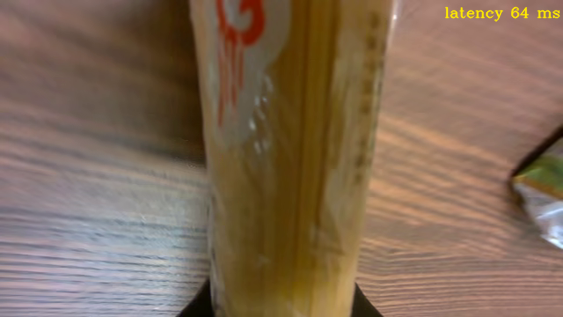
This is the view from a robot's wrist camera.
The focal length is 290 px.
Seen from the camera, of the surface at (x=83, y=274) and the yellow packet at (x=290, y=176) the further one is the surface at (x=83, y=274).
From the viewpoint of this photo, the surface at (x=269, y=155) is 6.1 centimetres away.
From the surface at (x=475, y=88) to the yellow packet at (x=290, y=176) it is 15.3 centimetres.
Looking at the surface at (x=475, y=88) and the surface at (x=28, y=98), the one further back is the surface at (x=475, y=88).
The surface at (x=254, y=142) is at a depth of 6.2 centimetres.
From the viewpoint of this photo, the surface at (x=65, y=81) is 9.8 centimetres away.
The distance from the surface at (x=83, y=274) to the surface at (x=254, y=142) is 11.0 centimetres.
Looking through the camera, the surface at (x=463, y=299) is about 21.5 centimetres away.
